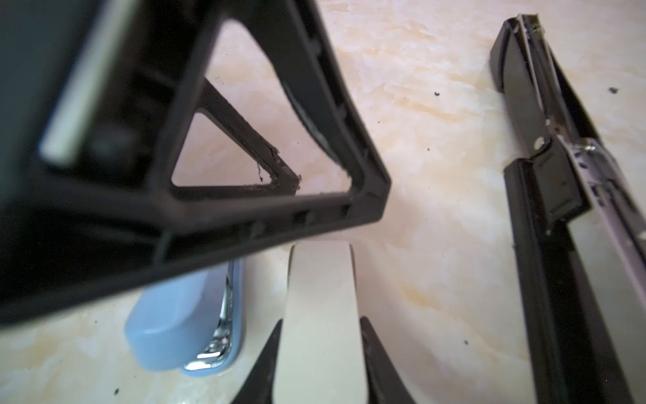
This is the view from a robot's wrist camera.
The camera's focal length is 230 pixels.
- 0.06 metres — is point (x=282, y=183) closer than that to the camera? Format: JSON
- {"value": false}
- what depth is point (x=526, y=173) at
[metres] Format: JSON
- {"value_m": 0.124}
- Which sits further from the lens, point (x=569, y=389) or point (x=88, y=348)? Format: JSON
- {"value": "point (x=88, y=348)"}
- what depth is point (x=313, y=391) at
[metres] Format: JSON
- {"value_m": 0.058}
- From where the camera stands, is point (x=135, y=314) or point (x=466, y=152) closer? Format: JSON
- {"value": "point (x=135, y=314)"}
- I'm wondering how far point (x=313, y=391) is from point (x=569, y=389). [metres] Format: JSON
- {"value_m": 0.091}
